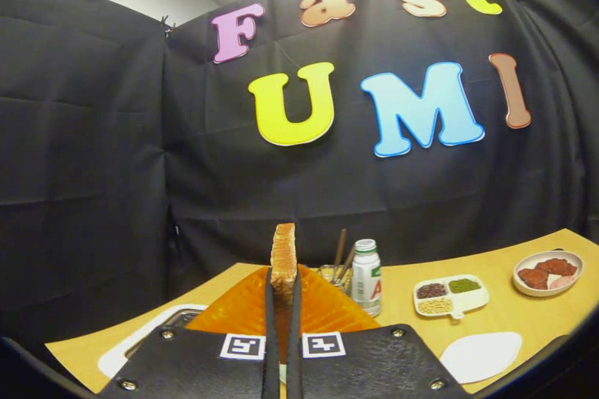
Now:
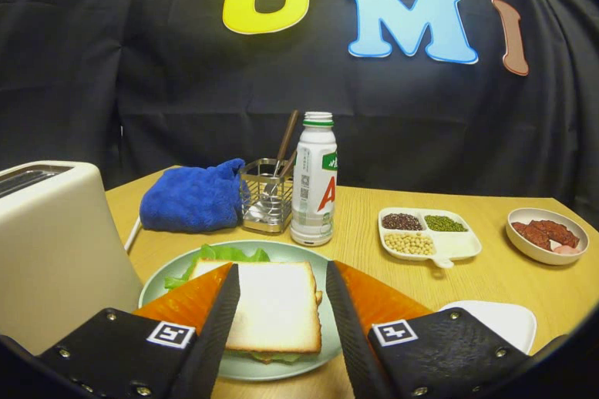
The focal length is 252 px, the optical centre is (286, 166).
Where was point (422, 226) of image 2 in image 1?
[446, 291]
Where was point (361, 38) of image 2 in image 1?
[384, 139]
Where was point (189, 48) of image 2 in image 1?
[233, 158]
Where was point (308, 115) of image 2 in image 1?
[358, 246]
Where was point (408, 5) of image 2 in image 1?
[419, 92]
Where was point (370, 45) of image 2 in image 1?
[392, 144]
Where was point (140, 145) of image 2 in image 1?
[201, 246]
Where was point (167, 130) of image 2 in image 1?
[227, 231]
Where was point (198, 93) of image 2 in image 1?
[251, 200]
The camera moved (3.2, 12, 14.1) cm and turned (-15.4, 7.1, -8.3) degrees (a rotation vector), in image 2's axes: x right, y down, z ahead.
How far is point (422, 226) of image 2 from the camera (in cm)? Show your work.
Match in image 1: (446, 291)
Lens distortion: too large to triangulate
Depth ≈ 32.6 cm
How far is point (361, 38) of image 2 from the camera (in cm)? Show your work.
Match in image 1: (384, 139)
Lens distortion: too large to triangulate
Depth ≈ 51.9 cm
